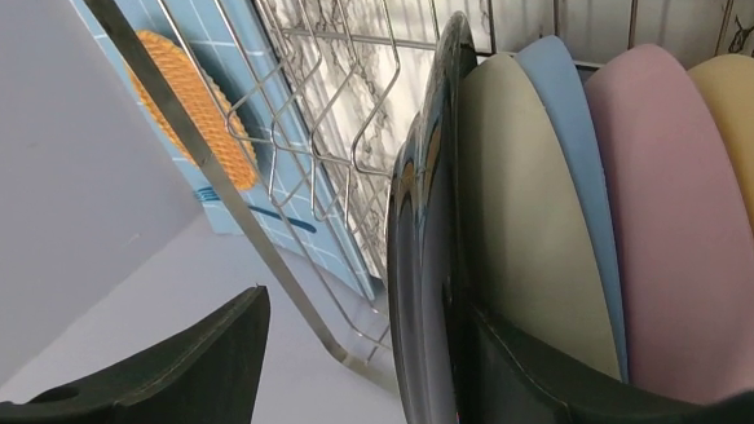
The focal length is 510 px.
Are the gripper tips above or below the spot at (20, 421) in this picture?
The gripper tips appear above the spot at (20, 421) in the picture.
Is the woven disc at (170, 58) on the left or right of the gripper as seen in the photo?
Hmm, left.
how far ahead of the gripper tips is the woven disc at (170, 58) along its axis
Estimated 13.0 in.
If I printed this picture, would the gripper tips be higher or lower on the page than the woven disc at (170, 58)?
In the picture, the gripper tips appear lower than the woven disc at (170, 58).
